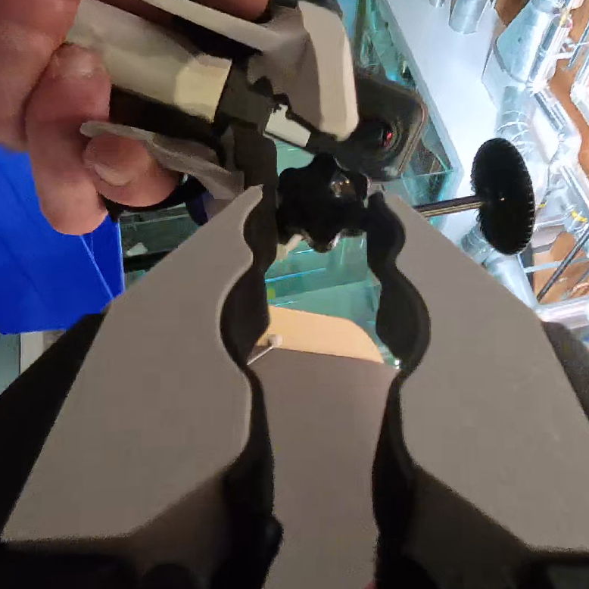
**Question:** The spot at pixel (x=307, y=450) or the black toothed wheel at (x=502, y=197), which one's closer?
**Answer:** the spot at pixel (x=307, y=450)

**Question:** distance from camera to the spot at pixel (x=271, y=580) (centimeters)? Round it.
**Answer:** 36 cm

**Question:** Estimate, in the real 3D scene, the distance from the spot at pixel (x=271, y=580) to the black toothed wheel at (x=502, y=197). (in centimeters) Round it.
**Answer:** 188 cm

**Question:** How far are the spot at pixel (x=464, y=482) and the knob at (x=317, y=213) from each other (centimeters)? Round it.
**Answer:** 8 cm

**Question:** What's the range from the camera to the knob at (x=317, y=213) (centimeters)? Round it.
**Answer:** 14 cm

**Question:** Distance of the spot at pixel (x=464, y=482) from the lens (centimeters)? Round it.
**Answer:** 7 cm

